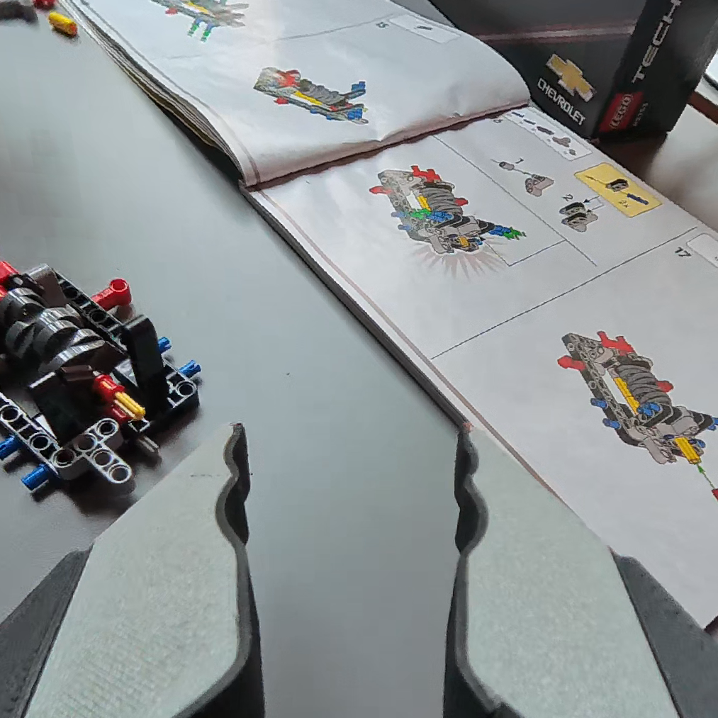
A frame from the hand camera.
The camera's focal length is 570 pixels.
For this image, determine the depth of the spot at column 521, row 7.
a: 15.7 cm b: 9.8 cm c: 39.9 cm d: 25.0 cm
=> c: 39.9 cm
As seen in the photo, which lies farther from the camera: the spot at column 18, row 405 or the spot at column 670, row 394?
a: the spot at column 670, row 394 b: the spot at column 18, row 405
=> a: the spot at column 670, row 394
Does the spot at column 192, row 81 lie beyond 20 cm of the camera?
a: Yes b: No
=> a: Yes
